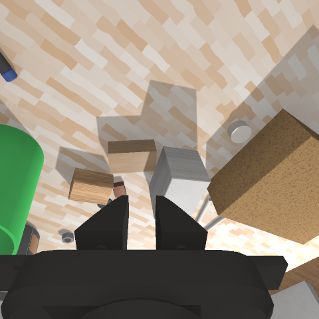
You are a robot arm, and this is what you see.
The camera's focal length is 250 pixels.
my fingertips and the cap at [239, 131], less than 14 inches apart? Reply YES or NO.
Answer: YES
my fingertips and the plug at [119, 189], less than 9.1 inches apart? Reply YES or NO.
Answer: YES
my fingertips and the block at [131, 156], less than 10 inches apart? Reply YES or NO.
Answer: YES
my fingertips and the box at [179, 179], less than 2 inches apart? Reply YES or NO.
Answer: NO
